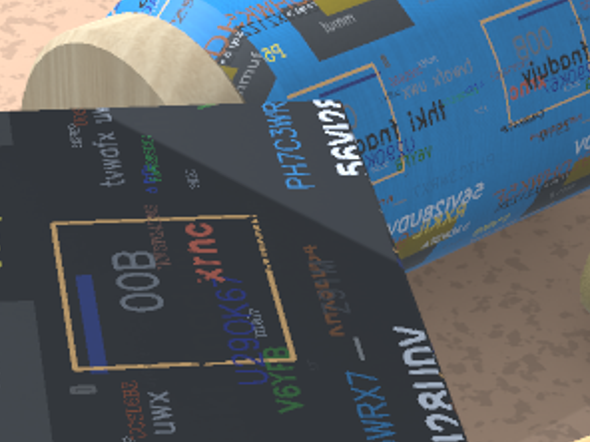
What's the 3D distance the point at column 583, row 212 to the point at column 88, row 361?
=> 20.4 cm.
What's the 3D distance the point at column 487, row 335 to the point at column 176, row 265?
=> 13.5 cm.
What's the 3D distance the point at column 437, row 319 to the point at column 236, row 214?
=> 12.1 cm.
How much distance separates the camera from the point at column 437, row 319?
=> 44.7 cm.
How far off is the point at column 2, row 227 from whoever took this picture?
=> 32.7 cm.
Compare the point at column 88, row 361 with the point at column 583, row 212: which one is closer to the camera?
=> The point at column 88, row 361.
